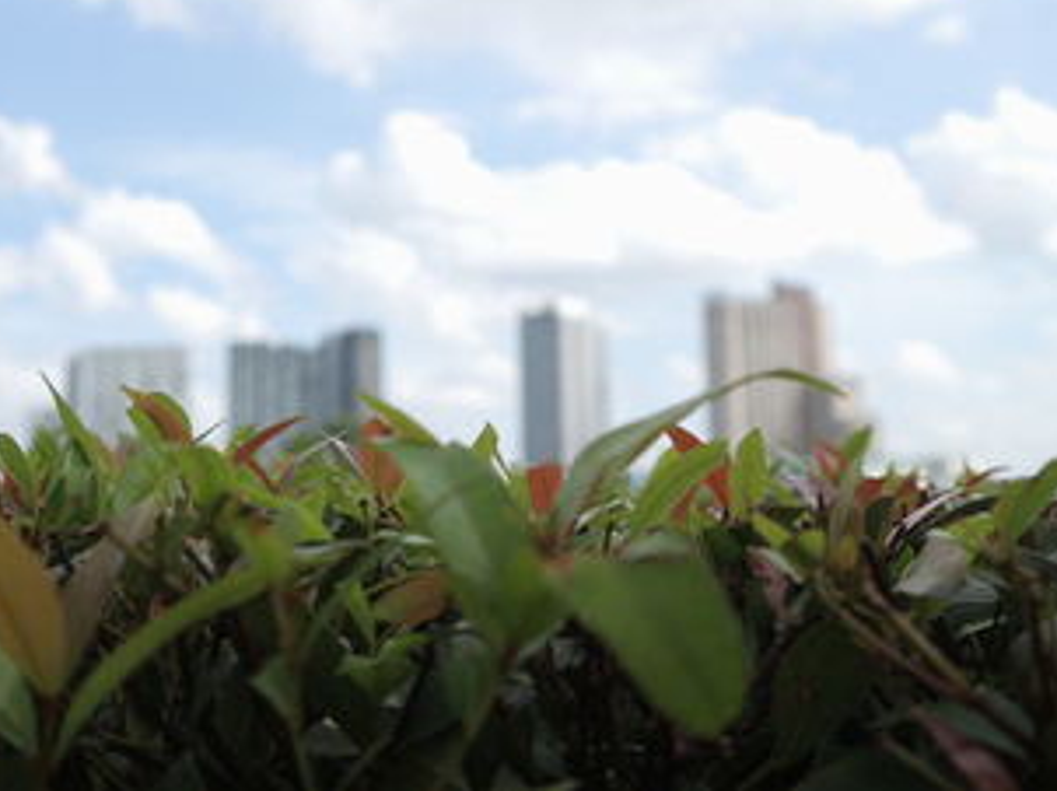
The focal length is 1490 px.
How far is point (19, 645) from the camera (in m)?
0.353
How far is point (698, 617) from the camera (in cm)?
35.2
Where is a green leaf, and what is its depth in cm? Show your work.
Location: (642, 439)
Edge pixels: (561, 488), (803, 372)
Size in pixels = √((803 − 561)² + (488 − 372)²) = 268 px
Physical size ≈ 6.4 cm
Depth = focal length × physical size / size in pixels = 1490 × 6.4 / 268 = 35.6 cm
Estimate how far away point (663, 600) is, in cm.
35.2
